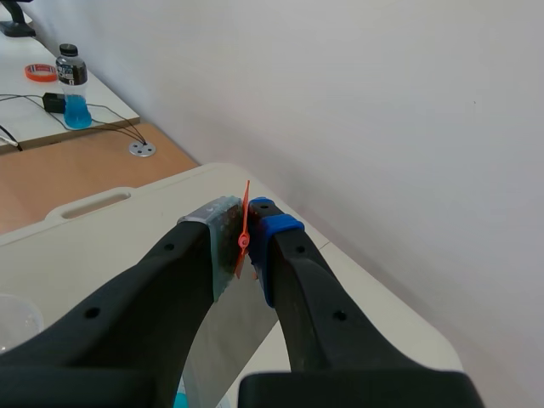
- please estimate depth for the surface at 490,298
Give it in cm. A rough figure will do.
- 58 centimeters from the camera.
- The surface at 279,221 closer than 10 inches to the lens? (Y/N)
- Y.
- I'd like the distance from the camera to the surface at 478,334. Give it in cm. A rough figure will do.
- Approximately 62 centimeters.
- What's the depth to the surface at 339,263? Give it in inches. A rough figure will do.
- Estimated at 22 inches.
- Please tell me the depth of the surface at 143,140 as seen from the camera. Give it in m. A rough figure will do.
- Estimated at 0.99 meters.
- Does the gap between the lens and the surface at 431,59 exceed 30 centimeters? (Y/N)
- Y.
